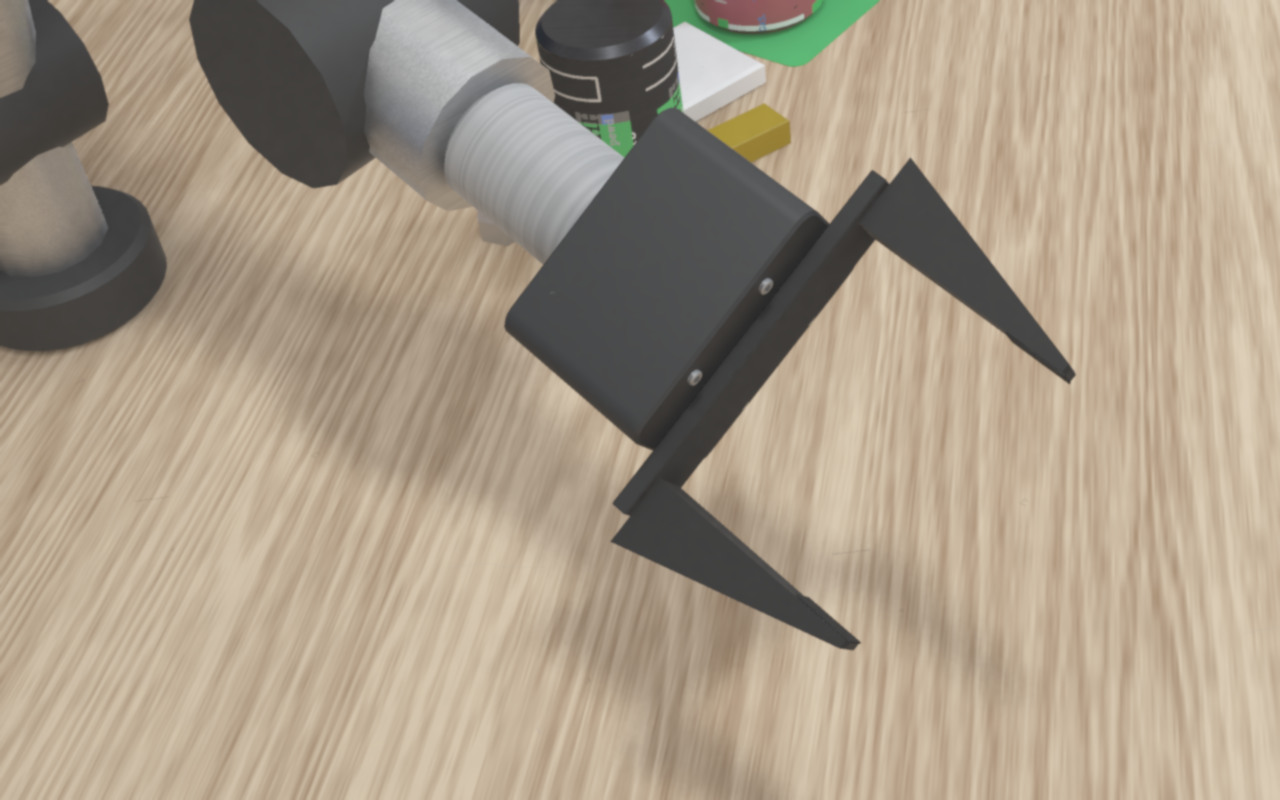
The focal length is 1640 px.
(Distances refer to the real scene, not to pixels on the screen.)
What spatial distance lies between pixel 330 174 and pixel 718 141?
150 mm

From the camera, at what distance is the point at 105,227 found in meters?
0.853

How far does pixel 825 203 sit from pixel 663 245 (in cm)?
38.2

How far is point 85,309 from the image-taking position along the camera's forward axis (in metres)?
0.829

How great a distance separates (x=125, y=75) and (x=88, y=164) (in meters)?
0.096

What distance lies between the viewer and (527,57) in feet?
1.781

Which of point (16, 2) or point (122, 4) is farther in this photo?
point (122, 4)

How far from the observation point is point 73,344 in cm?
83.8

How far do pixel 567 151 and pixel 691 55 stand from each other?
0.446 m

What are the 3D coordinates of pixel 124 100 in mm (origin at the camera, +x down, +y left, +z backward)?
(-185, 318, -1015)

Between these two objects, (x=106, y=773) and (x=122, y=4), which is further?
(x=122, y=4)

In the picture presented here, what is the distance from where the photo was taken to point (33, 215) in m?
0.809

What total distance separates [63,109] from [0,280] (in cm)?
10.4

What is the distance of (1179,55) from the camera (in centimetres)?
91.4

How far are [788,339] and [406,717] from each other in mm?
246

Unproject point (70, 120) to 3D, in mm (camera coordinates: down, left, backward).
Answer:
(-135, 275, -794)

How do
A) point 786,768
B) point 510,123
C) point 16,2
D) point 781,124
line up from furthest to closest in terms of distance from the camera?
point 781,124, point 16,2, point 786,768, point 510,123

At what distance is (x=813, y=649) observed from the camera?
649 mm

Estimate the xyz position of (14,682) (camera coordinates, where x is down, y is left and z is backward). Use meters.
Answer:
(0.118, 0.261, -0.687)

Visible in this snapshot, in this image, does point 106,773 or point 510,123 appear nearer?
point 510,123

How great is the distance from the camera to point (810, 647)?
65.0 cm

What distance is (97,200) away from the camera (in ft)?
2.874

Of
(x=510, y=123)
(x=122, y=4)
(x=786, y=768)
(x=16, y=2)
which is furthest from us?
(x=122, y=4)
